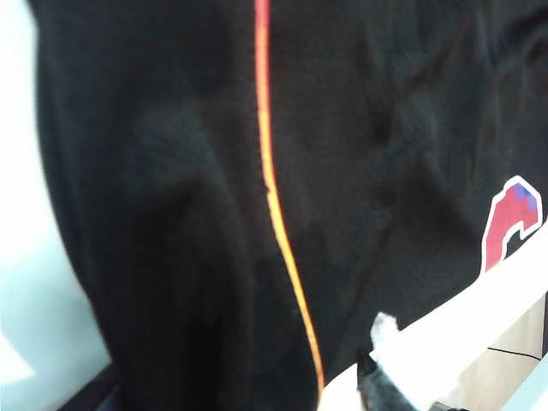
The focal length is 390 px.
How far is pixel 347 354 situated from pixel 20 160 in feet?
0.44

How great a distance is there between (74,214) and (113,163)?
0.048ft

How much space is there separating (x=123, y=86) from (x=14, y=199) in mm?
34

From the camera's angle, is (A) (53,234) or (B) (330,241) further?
(B) (330,241)

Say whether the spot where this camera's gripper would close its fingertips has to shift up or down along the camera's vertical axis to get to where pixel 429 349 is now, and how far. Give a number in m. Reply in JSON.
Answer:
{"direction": "down", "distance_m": 0.036}

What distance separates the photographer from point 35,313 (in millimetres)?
90

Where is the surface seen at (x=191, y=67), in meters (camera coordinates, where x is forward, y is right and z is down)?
(0.102, -0.023, -0.036)

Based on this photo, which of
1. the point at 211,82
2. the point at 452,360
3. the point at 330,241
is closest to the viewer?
the point at 211,82

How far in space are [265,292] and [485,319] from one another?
0.17m

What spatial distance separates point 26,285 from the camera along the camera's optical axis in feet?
0.29

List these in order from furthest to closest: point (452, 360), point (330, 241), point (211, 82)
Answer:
point (452, 360)
point (330, 241)
point (211, 82)

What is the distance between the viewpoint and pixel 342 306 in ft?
0.50

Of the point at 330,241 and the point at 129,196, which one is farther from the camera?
the point at 330,241

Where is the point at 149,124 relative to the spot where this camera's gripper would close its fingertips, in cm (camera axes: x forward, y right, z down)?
(0.1, -2.3, -5.8)

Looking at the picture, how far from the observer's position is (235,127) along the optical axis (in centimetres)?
11.3

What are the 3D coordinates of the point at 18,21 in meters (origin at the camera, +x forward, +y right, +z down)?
(0.079, -0.054, -0.038)

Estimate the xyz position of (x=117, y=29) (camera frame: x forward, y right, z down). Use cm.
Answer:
(8.9, -3.7, -4.0)

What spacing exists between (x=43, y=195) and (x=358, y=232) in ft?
0.35

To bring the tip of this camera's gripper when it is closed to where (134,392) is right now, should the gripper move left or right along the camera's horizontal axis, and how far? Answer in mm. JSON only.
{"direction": "left", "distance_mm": 27}

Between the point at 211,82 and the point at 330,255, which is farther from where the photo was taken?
the point at 330,255

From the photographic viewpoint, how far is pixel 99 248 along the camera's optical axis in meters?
0.09

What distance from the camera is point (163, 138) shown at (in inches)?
3.83

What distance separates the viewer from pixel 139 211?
9.5 cm

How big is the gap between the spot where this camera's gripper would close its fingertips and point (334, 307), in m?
0.06

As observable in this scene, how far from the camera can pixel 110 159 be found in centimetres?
9.1

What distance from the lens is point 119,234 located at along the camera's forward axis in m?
0.09

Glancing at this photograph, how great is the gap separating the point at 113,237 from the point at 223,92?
0.160 ft
